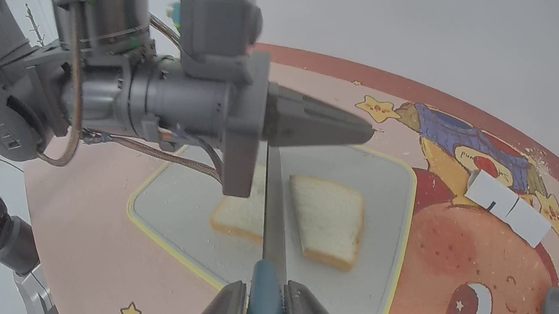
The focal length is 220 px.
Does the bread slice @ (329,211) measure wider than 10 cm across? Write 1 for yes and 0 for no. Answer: 0
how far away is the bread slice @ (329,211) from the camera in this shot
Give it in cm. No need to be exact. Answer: 18 cm.
